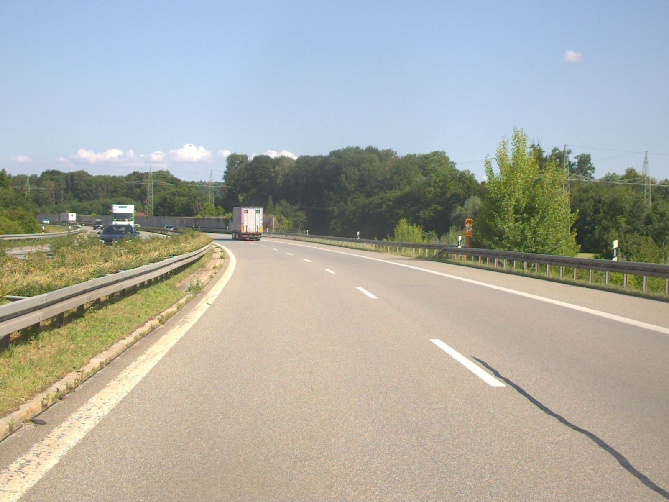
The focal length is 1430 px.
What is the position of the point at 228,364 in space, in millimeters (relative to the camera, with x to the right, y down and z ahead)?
(-1191, 1277, 16156)

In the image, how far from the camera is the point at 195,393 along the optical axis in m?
13.3

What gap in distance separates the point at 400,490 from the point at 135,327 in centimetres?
1193

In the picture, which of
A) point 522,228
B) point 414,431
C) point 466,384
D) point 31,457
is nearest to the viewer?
point 31,457

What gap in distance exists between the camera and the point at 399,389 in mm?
13792

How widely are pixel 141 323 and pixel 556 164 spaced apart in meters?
49.6

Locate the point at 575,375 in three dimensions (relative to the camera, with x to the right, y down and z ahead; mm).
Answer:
(2512, 1286, 14986)

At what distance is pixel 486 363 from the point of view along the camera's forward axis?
16225 mm

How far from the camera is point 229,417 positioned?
11.7 m

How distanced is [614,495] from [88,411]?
521 centimetres

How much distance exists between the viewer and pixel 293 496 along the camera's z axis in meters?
8.26

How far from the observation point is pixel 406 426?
11.1 meters

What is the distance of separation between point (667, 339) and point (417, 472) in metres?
11.7

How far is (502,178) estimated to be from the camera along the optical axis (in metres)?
68.8

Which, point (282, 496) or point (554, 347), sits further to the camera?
point (554, 347)

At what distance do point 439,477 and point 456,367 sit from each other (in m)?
7.09

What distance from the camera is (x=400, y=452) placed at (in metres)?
9.84

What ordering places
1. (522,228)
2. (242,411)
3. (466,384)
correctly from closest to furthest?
1. (242,411)
2. (466,384)
3. (522,228)

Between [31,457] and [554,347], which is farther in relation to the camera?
[554,347]

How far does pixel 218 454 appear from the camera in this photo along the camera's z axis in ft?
31.7

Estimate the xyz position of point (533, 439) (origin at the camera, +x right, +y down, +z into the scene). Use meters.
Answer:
(1.44, 1.35, 10.35)

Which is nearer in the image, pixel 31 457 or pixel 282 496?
pixel 282 496

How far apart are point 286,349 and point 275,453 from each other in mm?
8421
